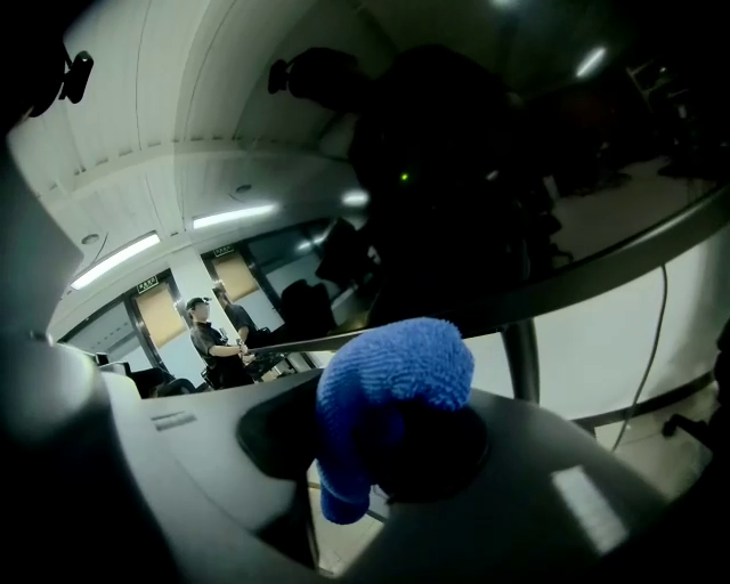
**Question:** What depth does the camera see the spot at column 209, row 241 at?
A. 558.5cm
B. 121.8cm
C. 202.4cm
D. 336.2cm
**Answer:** C

